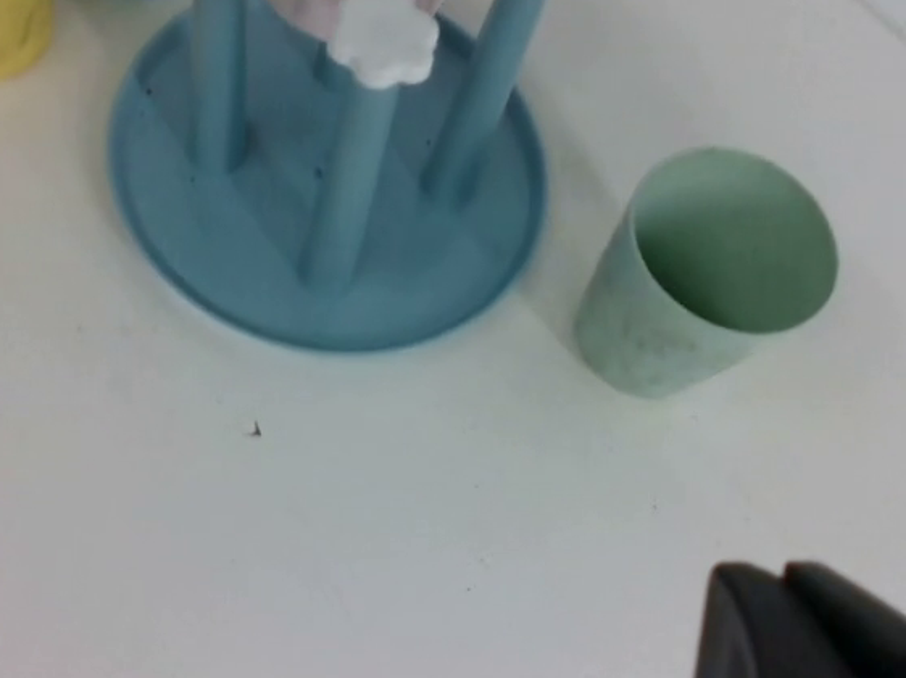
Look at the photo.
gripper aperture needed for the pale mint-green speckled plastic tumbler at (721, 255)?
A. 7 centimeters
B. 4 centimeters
A
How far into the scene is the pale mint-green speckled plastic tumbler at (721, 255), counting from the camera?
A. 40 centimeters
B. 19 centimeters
A
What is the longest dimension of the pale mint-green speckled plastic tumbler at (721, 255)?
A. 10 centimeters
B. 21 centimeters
A
